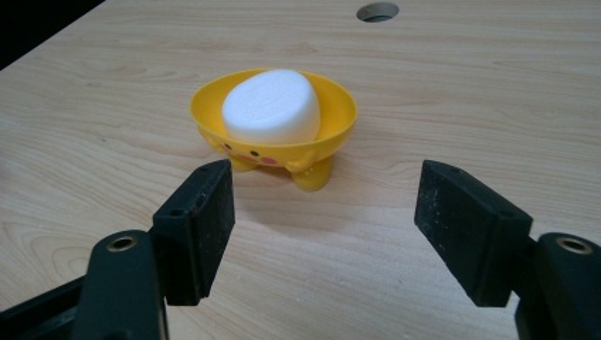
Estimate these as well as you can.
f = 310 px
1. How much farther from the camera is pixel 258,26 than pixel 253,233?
Pixel 258,26 is 19.0 cm farther back.
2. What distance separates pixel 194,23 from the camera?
The depth is 44.9 cm.
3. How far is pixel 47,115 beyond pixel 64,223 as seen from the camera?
Estimated 11.8 cm.
